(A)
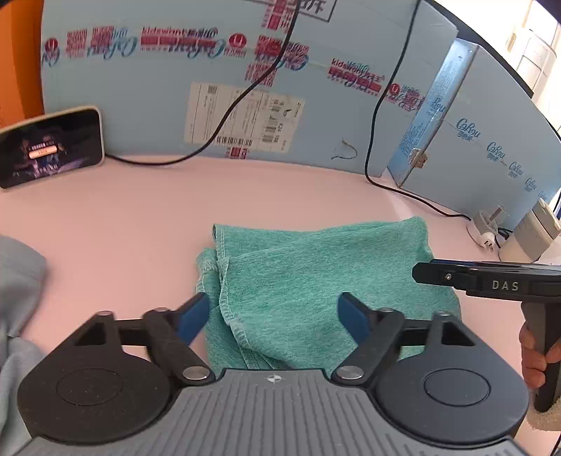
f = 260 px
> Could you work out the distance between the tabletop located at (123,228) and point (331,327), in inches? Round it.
~7 inches
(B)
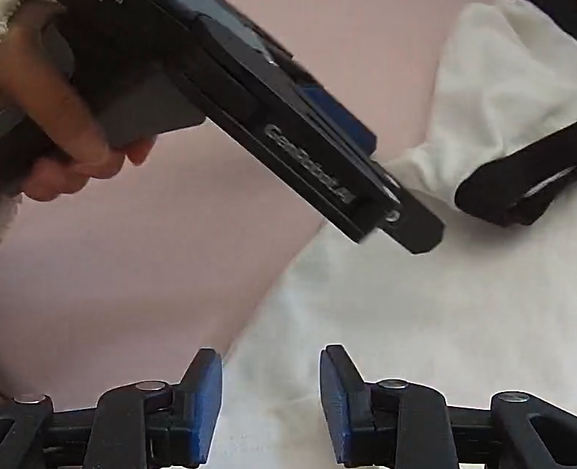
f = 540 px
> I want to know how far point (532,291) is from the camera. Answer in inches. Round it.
~9 inches
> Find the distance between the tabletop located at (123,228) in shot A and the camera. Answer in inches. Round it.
~8 inches
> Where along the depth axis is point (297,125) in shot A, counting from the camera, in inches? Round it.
~12 inches
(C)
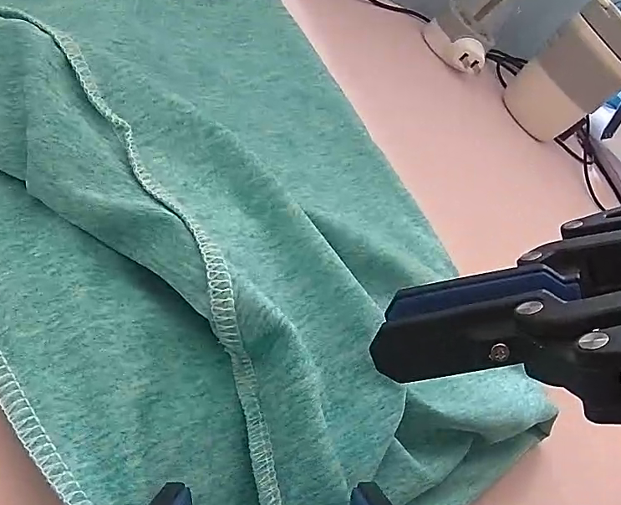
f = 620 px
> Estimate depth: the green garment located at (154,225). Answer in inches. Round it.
~7 inches
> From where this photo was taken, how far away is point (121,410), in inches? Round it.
~6 inches
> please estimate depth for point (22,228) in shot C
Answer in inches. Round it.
~7 inches
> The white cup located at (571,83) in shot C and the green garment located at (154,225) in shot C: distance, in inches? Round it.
~19 inches
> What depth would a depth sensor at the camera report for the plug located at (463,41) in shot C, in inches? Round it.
~20 inches
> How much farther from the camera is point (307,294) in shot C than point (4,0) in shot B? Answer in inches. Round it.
2 inches
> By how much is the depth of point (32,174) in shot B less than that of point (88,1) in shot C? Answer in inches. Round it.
2 inches
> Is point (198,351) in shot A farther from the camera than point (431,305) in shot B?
no
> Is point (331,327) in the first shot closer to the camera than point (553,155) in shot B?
yes
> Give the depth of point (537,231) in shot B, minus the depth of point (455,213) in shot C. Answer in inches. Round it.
-5 inches
